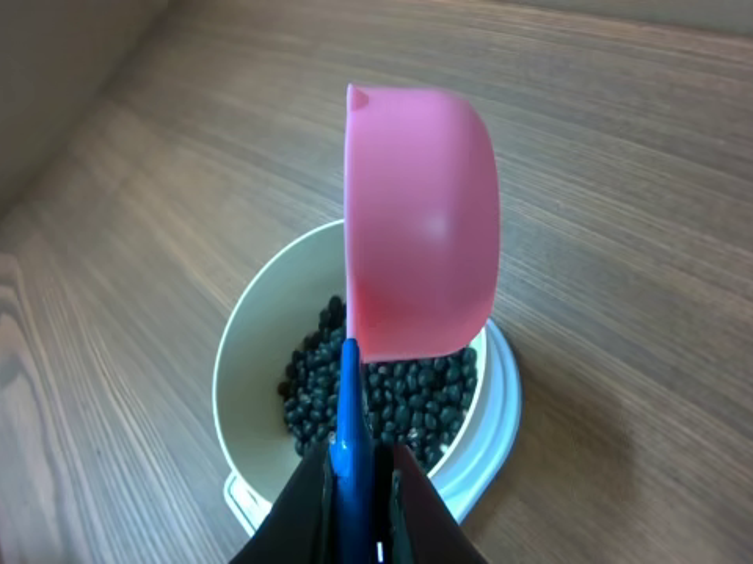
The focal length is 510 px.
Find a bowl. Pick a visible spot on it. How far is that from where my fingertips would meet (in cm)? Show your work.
Where the fingertips would meet: pixel (362, 467), depth ~ 9.5 cm
Bowl: pixel (291, 290), depth ~ 33.8 cm
Ahead = object depth - fingertip depth = 33.8 - 9.5 = 24.3 cm
Right of the fingertips ~ -4.8 cm
Down from the fingertips ~ -2.8 cm
Straight-line distance = sqrt(ahead**2 + right**2 + down**2) = sqrt(24.3**2 + (-4.8)**2 + (-2.8)**2) = 24.9 cm
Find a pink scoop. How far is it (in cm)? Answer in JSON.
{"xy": [422, 237], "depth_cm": 10.5}
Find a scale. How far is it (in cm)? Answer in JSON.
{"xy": [465, 477], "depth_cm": 28.5}
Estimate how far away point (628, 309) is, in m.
0.31
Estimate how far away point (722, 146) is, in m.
0.32
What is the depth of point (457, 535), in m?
0.06
